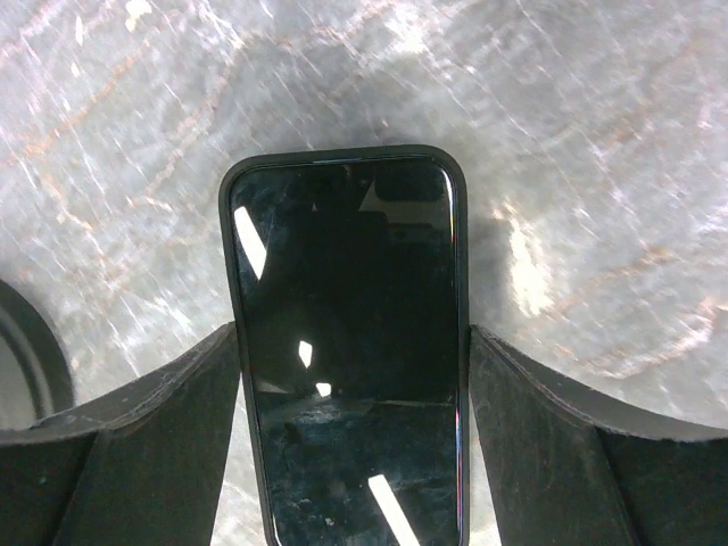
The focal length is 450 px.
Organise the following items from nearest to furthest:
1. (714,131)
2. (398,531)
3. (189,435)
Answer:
(189,435), (714,131), (398,531)

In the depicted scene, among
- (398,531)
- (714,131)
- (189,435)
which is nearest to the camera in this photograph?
(189,435)

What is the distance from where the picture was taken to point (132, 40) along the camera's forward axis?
151 mm

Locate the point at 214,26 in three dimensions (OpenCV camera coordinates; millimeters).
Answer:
(-49, -82, 147)

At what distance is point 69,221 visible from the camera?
0.546ft

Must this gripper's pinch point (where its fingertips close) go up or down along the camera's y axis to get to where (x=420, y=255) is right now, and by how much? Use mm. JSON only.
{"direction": "up", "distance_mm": 26}

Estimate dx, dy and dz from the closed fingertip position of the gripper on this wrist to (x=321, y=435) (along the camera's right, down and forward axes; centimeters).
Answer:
(-1.2, 3.4, 0.2)

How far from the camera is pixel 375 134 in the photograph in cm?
14.7

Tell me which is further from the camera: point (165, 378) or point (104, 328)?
point (104, 328)

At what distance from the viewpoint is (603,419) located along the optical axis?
7.3 cm

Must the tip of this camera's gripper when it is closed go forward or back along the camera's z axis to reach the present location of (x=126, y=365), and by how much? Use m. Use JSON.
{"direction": "forward", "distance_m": 0.026}

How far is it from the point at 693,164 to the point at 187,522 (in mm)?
172

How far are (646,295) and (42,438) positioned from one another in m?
0.16

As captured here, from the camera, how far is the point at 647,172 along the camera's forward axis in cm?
13.8

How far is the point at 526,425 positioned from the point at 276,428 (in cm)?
8.9

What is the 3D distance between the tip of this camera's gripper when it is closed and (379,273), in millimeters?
25

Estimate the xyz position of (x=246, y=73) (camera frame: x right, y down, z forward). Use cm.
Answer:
(-3.9, -6.7, 14.8)

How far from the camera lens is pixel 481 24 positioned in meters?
0.14

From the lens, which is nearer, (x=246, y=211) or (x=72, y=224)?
(x=246, y=211)

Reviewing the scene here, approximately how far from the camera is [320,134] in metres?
0.15

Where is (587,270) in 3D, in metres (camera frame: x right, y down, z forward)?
(0.075, -0.001, 0.146)

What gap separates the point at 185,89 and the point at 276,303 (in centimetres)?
8.1

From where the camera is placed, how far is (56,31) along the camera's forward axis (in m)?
0.15

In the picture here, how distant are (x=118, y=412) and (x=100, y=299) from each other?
108 mm

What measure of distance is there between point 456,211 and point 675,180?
0.232 feet

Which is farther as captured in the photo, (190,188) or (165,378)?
(190,188)

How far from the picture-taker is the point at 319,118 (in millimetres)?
148
